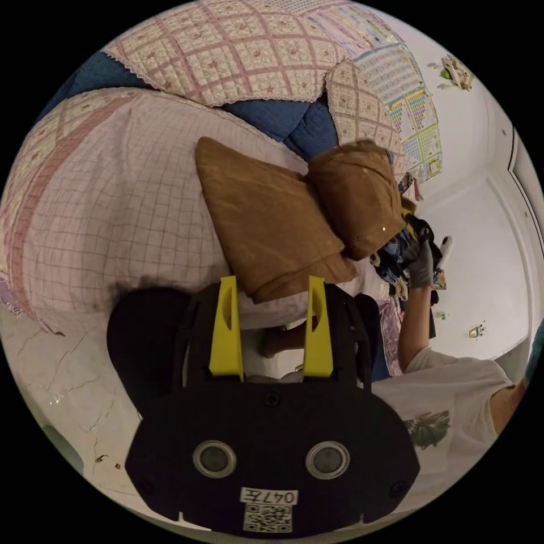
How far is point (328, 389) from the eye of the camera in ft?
0.17

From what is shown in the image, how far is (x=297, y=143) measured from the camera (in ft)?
2.83

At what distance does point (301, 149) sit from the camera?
35.59 inches

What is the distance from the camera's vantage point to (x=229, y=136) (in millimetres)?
429
